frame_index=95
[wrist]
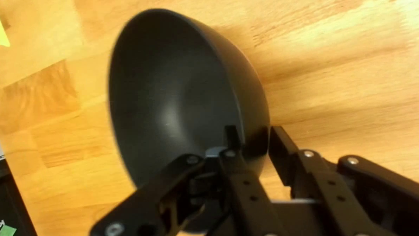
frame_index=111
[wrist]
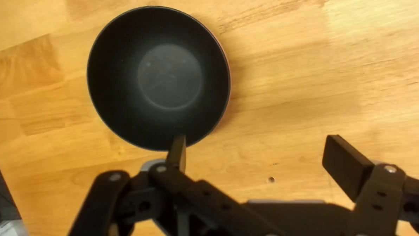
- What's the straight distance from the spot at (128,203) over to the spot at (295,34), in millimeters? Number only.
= 303
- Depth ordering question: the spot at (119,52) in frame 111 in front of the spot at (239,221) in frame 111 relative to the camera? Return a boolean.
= false
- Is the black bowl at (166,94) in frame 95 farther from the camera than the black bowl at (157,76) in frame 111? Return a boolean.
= false
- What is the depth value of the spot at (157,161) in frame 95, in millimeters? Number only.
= 261
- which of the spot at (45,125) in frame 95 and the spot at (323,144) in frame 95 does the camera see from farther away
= spot at (45,125) in frame 95
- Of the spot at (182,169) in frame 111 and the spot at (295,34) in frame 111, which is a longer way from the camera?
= spot at (295,34) in frame 111
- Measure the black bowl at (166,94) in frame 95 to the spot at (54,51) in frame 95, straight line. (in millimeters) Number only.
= 238
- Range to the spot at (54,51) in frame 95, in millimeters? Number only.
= 385
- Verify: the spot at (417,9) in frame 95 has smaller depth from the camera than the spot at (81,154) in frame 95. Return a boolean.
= true
